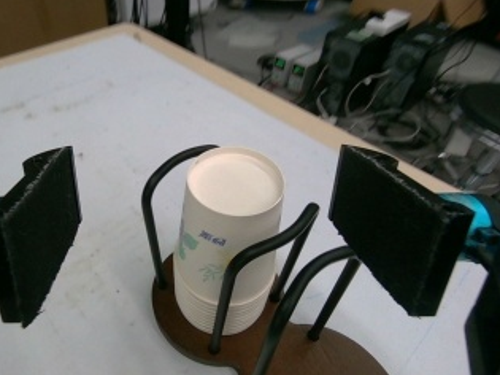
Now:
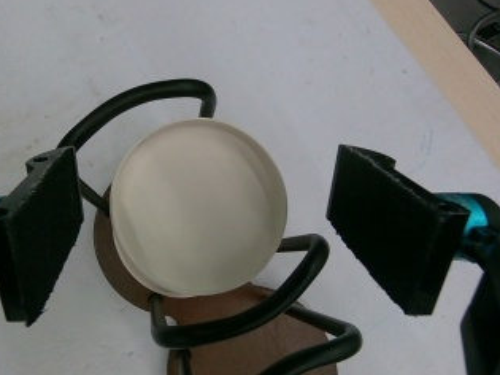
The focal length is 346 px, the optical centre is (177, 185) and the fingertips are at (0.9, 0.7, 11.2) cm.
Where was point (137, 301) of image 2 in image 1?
[198, 356]
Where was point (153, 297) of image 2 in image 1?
[214, 351]
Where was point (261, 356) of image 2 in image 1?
out of view
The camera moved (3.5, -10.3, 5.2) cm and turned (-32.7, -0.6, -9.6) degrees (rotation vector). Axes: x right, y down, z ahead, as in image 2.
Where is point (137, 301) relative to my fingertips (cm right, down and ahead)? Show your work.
Match in image 1: (198, 356)
Lens distortion: small
Corrected for the turn = (198, 356) rotated by (32.7, 0.6, 9.6) degrees = (189, 148)
Parallax in y = 148 − 301 = -153 px
Pixels from centre = 148 − 185 = -37 px
Depth = (focal length × move down − pixels from centre × move ahead) / parallax = (346 × (-10.3) − (-37) × 5.2) / (-153) = (-3563.8 − (-192.4)) / (-153) = -3371.4 / (-153) = 22.0 cm
Right of the camera = (x − centre x) × depth / focal length = (137 − 177) × 22.0 / 346 = -2.5 cm
Down from the camera = (y − centre y) × depth / focal length = (301 − 185) × 22.0 / 346 = 7.4 cm
From the fingertips = (right, down, depth) − fingertips = (-2.5, 7.4, 22.0) − (0.9, 0.7, 11.2) = (-3.4, 6.7, 10.8) cm
Between the fingers? no
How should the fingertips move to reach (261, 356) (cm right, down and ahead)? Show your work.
Match in image 1: out of view, so can't triangulate
Depth ≈ 21.4 cm
Right of the camera = (x − centre x) × depth / focal length = (261 − 177) × 21.4 / 346 = 5.2 cm
Down from the camera = (y − centre y) × depth / focal length = (356 − 185) × 21.4 / 346 = 10.6 cm
From the fingertips = (right, down, depth) − fingertips = (5.2, 10.6, 21.4) − (0.9, 0.7, 11.2) = (4.3, 9.9, 10.2) cm
Between the fingers? no
